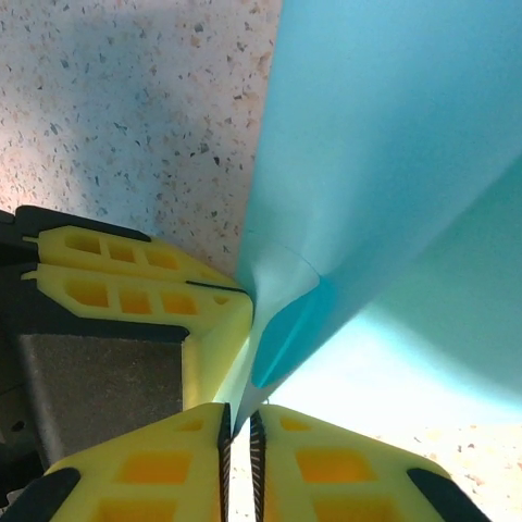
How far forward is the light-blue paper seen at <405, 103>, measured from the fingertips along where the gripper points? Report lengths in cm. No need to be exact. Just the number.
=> 3
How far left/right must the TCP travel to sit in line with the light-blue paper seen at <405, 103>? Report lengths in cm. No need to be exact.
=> 3 right
